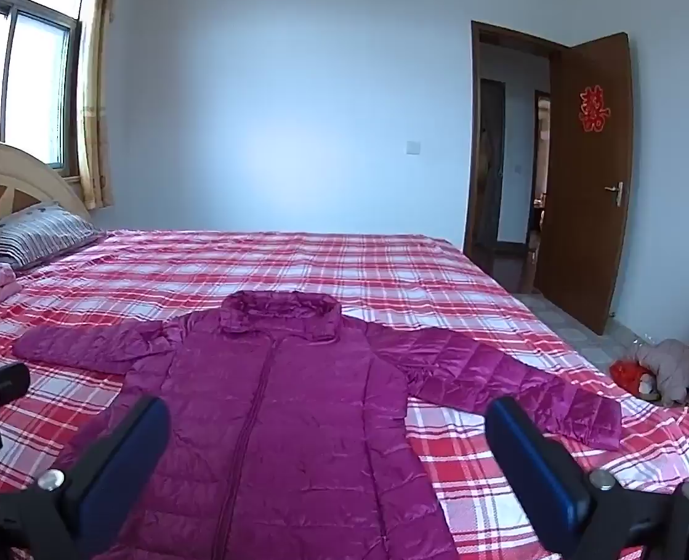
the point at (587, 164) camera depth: 1.94 m
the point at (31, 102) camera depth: 1.27 m
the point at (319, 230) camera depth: 2.30 m
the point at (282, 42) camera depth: 1.98 m
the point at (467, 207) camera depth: 2.29 m
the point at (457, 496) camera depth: 0.24 m
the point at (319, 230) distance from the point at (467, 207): 0.96 m
